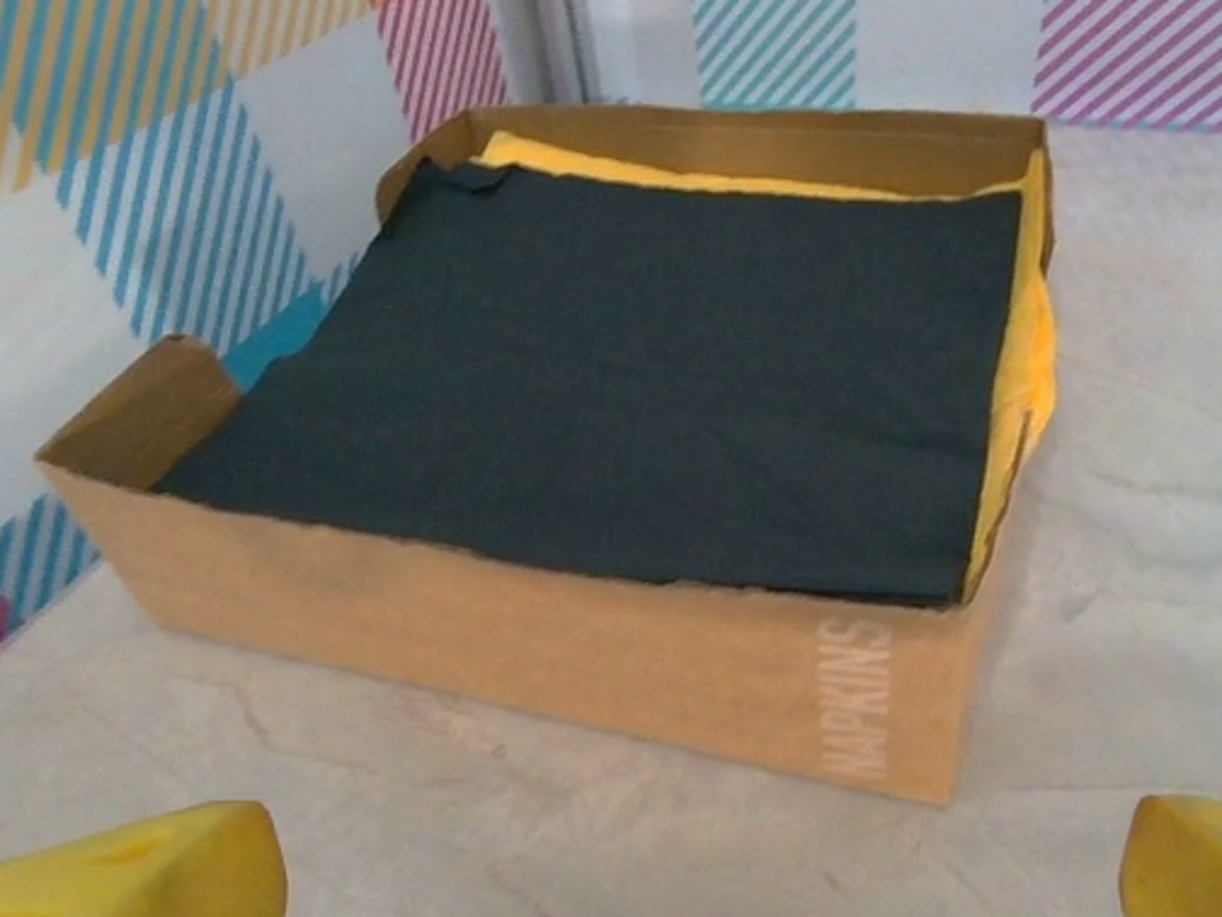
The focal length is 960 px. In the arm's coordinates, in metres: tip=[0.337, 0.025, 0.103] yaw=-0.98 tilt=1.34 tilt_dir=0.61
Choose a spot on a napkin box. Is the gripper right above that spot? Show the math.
Napkin box: pixel (653, 651)
Where the gripper would land: below the picture
Gap right in the picture ≈ -0.012 m
Gap up in the picture ≈ 0.070 m
Picture right, in the arm's axes = (cos(yaw), sin(yaw)) = (cos(-0.98), sin(-0.98)) = (0.557, -0.830)
Picture up, in the arm's axes = (-sin(yaw), cos(yaw)) = (0.830, 0.557)
Move = gap right * picture right + gap up * picture up = -0.012 * (0.557, -0.830) + 0.070 * (0.830, 0.557) = (0.051, 0.049) m
Target = tip + move = (0.337, 0.025) + (0.051, 0.049) = (0.388, 0.074) m
Distance to move = sqrt(0.051^2 + 0.049^2) = 0.071 m
Lined up (within 0.02 m)? 0.071 >= 0.02, so no
